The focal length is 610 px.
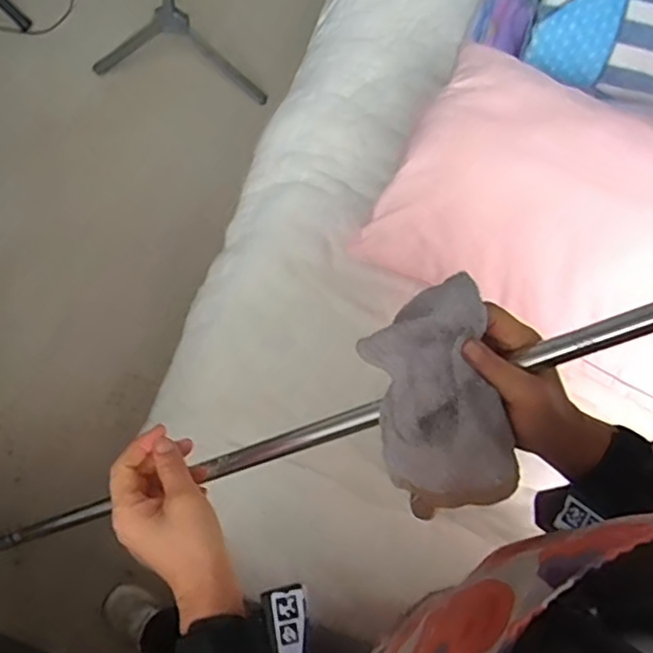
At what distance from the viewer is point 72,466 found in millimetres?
1336

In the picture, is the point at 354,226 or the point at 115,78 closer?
the point at 354,226

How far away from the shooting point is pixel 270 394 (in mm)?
878

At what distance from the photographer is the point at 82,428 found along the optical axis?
4.465 feet

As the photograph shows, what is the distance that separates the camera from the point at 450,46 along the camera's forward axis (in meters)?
1.123

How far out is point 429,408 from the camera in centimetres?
39.4

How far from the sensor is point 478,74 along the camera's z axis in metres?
0.838

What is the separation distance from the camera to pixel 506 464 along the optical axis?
405mm

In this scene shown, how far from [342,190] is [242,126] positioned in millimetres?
732

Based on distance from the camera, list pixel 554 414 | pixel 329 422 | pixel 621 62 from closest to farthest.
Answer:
pixel 554 414, pixel 329 422, pixel 621 62

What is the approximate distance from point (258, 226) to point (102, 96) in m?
1.012

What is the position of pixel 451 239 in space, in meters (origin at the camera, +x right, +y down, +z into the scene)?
(0.166, -0.115, 0.815)

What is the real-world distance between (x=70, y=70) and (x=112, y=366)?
2.780 feet

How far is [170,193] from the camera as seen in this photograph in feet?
5.460

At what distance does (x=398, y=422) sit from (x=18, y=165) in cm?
167.2

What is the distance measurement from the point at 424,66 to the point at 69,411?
103.8 cm

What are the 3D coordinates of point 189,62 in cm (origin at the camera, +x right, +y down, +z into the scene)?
(-36.8, -70.7, 164.5)

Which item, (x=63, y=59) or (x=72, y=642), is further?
(x=63, y=59)

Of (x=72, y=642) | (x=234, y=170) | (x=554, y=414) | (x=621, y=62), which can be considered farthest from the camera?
(x=234, y=170)

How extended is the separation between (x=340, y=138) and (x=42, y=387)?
2.999 feet

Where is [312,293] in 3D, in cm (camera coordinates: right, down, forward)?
(-2.1, -5.0, 93.1)

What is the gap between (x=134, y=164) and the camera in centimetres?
169.7

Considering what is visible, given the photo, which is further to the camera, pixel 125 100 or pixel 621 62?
pixel 125 100
